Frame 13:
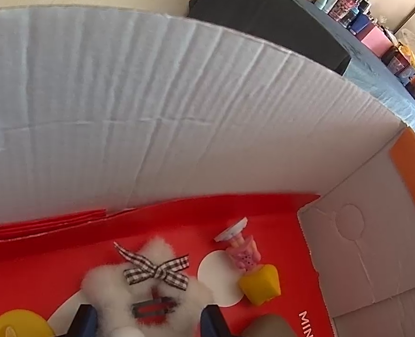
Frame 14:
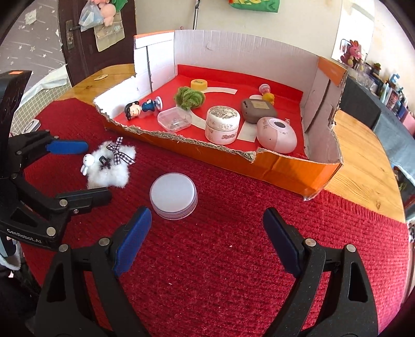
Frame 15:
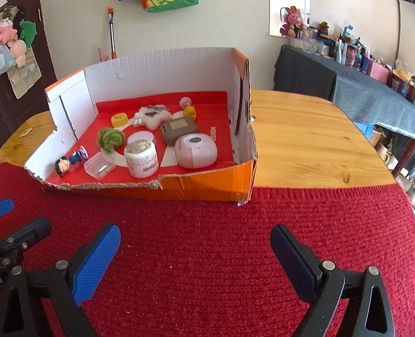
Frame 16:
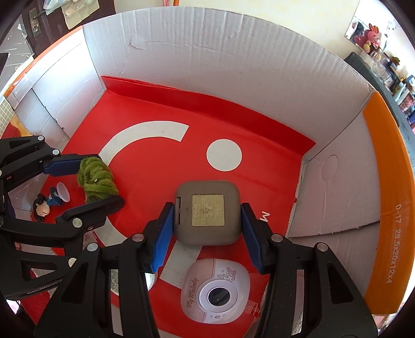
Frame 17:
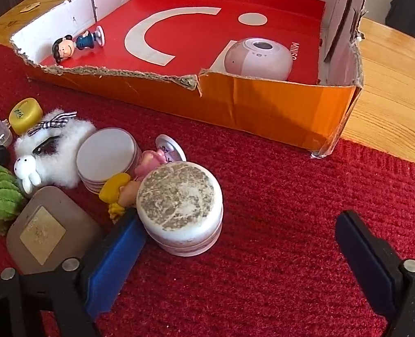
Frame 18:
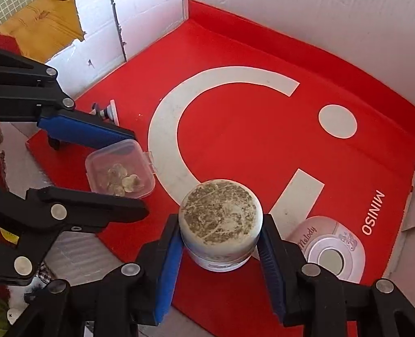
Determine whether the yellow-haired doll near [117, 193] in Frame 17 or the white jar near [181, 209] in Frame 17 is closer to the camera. The white jar
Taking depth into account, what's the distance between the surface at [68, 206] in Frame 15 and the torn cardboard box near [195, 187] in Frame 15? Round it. Roughly 16 cm
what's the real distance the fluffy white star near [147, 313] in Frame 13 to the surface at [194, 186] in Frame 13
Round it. Roughly 6 cm
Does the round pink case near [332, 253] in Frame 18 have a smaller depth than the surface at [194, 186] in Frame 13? Yes
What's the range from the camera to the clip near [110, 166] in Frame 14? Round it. Roughly 14 cm
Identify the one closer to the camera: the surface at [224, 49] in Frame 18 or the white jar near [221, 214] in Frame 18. The white jar near [221, 214] in Frame 18
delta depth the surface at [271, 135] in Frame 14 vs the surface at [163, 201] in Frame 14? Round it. Roughly 3 cm
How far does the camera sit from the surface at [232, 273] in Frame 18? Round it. Roughly 12 cm
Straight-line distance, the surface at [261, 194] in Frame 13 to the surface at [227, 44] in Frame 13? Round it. Roughly 10 cm
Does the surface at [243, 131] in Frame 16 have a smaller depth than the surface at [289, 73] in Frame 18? Yes
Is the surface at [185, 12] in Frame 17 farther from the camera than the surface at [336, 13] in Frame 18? Yes
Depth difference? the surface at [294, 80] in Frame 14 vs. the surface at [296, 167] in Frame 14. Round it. Roughly 12 cm
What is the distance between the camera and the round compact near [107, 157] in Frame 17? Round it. Roughly 13 cm
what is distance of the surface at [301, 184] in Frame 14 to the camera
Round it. Roughly 12 cm
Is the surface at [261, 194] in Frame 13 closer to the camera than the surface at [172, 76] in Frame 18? Yes
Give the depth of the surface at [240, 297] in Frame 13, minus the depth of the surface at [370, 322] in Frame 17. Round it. 6 cm
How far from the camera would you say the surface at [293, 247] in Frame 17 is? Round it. Roughly 11 cm
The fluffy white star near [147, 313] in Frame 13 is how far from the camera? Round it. Roughly 11 cm
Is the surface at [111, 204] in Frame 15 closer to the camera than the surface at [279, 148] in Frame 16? No
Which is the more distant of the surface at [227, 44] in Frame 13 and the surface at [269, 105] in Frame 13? The surface at [269, 105] in Frame 13
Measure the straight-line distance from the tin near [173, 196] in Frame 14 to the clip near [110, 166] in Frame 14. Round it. Roughly 8 cm
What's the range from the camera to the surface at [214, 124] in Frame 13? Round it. Roughly 10 cm
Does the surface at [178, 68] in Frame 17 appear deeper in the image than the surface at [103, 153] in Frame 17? Yes
